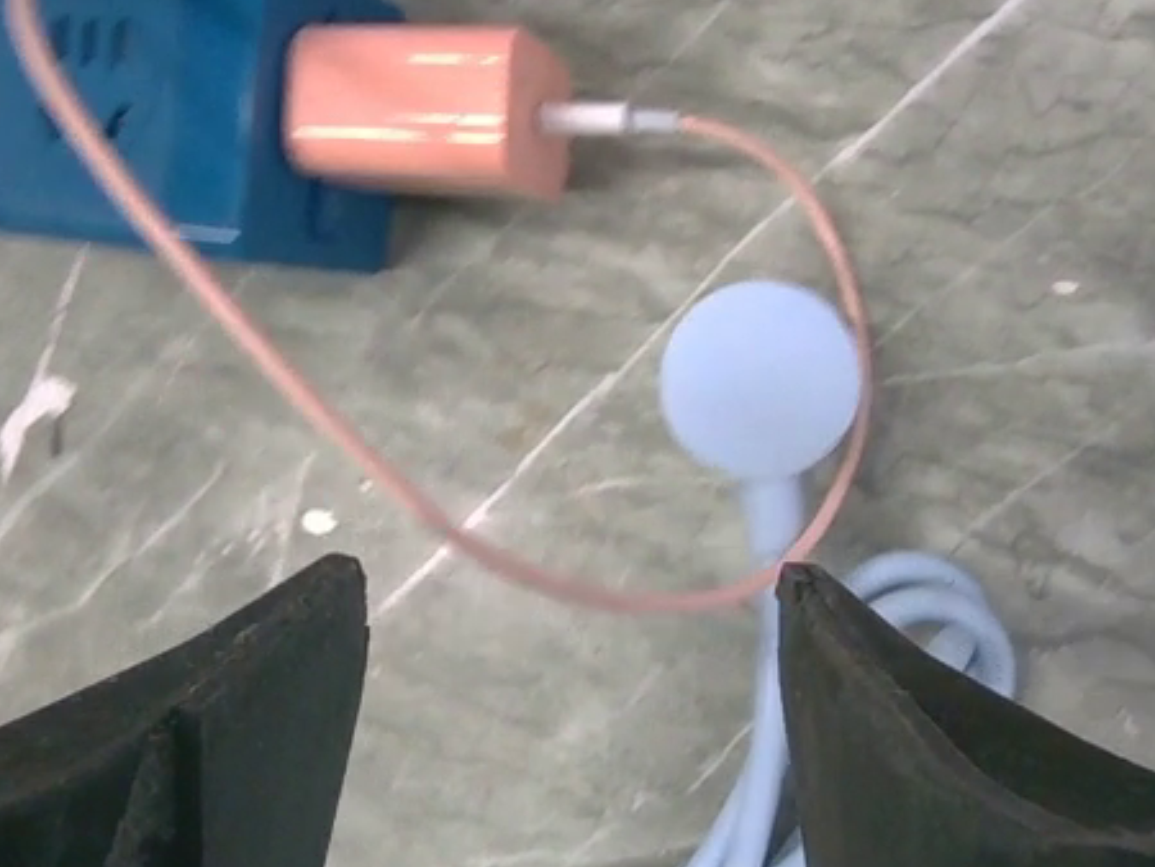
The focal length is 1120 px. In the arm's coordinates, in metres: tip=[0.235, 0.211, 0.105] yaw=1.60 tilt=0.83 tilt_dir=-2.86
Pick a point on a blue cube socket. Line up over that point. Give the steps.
Blue cube socket: at (178, 3)
Going straight down, the gripper lands at: (705, 497)
Gap right in the picture ≈ -0.082 m
Gap up in the picture ≈ 0.092 m
Picture right, in the arm's axes = (cos(yaw), sin(yaw)) = (cos(1.60), sin(1.60)) = (-0.029, 1.000)
Picture up, in the arm's axes = (-sin(yaw), cos(yaw)) = (-1.000, -0.029)
Move = gap right × picture right + gap up × picture up = -0.082 × (-0.029, 1.000) + 0.092 × (-1.000, -0.029) = (-0.090, -0.085) m
Target = tip + move = (0.235, 0.211) + (-0.090, -0.085) = (0.145, 0.126) m
Distance to move = √((-0.090)² + (-0.085)²) = 0.124 m
Lined up to begin with (within 0.02 m)? 0.124 ≥ 0.02, so no
